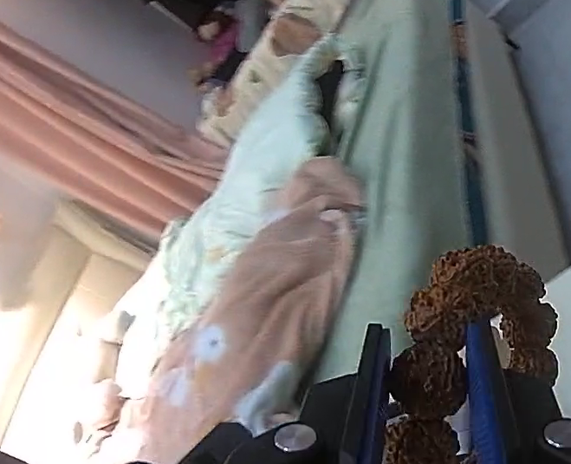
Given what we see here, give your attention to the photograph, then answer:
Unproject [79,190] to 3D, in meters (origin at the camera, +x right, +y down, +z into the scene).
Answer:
(-1.012, -0.181, 2.438)

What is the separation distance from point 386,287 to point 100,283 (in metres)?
2.284

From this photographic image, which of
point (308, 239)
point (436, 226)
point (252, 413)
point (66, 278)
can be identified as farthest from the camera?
point (66, 278)

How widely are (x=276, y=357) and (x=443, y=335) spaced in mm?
478

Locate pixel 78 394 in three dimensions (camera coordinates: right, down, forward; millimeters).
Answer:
(-755, 561, 1718)

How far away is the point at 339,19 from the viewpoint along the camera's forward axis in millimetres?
1717

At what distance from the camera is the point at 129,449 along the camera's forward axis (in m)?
1.264

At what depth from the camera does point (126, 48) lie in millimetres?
2411

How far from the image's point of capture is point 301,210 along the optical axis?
0.716 meters

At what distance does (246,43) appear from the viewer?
92.54 inches

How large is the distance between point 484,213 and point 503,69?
64.1 cm

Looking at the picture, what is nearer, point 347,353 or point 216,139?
point 347,353

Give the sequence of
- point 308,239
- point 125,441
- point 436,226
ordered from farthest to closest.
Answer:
point 125,441 → point 308,239 → point 436,226

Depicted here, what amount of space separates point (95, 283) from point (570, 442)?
269.0 centimetres

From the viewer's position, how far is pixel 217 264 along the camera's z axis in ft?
3.592

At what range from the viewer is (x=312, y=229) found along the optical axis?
69.1cm

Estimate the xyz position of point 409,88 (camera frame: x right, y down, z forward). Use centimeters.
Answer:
(19.6, -23.1, 82.1)

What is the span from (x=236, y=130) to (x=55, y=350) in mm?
1246

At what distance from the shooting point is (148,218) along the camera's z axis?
8.109ft

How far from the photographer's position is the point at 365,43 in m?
1.234

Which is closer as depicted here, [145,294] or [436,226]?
[436,226]

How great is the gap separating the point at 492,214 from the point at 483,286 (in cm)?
65.8

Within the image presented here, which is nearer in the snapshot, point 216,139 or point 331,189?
point 331,189
